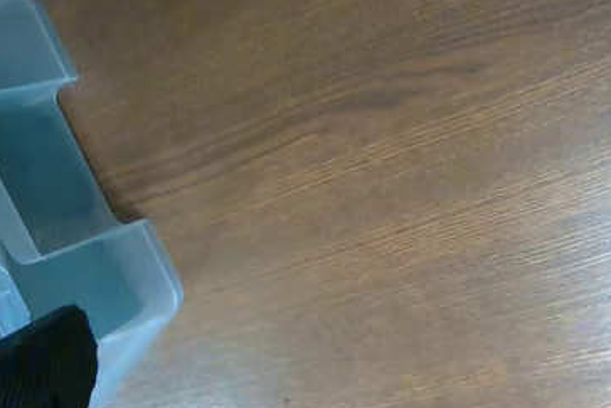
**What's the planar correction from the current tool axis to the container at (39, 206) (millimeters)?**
left by 184 millimeters and down by 97 millimeters

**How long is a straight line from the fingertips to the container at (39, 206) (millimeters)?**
287 millimeters

